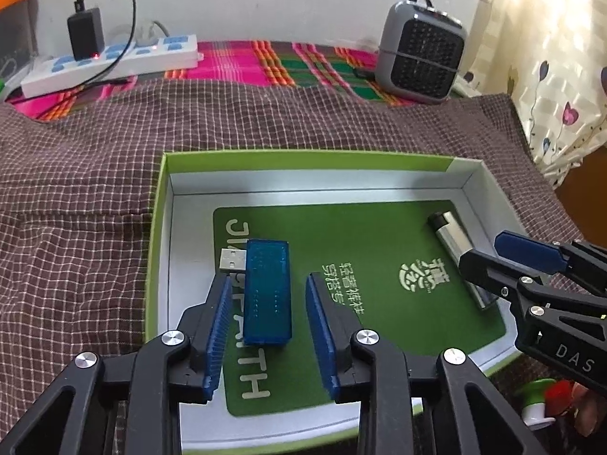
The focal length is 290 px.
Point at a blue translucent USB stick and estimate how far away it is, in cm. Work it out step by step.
Position in the image: (267, 293)
Endpoints: (244, 293), (290, 293)
Apparent size = 290 - 244 = 46 px
Physical size ~ 2.2 cm
Distance from the camera = focal length * physical size / apparent size = 290 * 2.2 / 46 = 13.9 cm
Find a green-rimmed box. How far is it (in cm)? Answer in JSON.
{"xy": [306, 158], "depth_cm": 17.1}
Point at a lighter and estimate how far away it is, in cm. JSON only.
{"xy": [456, 244], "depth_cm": 16.8}
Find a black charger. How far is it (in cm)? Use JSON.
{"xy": [85, 34], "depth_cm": 27.4}
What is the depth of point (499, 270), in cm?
11.7
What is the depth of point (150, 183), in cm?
18.5
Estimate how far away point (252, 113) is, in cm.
24.1
